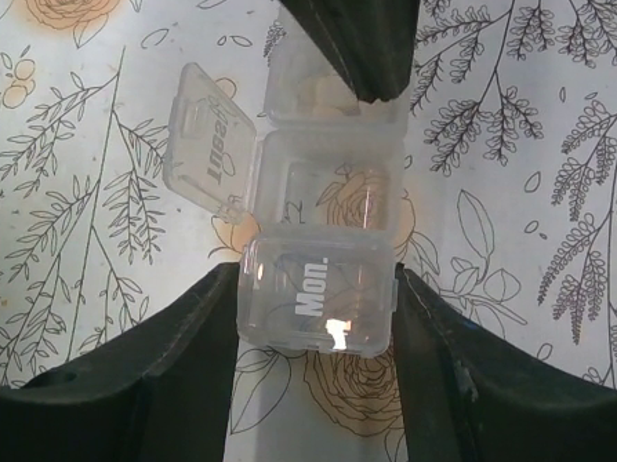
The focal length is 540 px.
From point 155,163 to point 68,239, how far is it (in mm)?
37

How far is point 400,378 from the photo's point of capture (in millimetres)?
129

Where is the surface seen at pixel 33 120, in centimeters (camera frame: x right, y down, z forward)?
(-9.5, -3.8, 18.7)

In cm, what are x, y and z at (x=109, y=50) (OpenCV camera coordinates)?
(-6.9, -6.3, 18.8)

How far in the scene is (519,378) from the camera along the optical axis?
7.4cm

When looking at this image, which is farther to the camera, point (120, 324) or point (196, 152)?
point (120, 324)

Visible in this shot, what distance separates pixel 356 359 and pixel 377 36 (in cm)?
8.7

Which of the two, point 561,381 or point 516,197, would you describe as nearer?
point 561,381

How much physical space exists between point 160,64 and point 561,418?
17.2 cm

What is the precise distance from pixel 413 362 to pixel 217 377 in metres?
0.041

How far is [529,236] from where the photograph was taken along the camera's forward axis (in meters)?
0.151

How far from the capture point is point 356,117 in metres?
0.160

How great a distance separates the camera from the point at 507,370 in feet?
0.256

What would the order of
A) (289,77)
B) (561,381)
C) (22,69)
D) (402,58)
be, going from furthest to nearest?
(22,69) → (289,77) → (402,58) → (561,381)

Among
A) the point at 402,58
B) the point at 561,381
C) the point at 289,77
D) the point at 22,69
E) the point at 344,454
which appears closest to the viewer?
the point at 561,381

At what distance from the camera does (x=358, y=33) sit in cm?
10.7

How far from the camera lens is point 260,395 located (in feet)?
0.509

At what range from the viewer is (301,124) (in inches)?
6.46

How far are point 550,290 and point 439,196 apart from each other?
1.57 inches

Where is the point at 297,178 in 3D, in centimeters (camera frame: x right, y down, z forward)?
(-0.3, -1.6, 16.6)

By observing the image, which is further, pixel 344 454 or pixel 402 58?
pixel 344 454

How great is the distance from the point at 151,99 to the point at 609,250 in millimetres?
148

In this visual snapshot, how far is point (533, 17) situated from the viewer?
16.4 cm
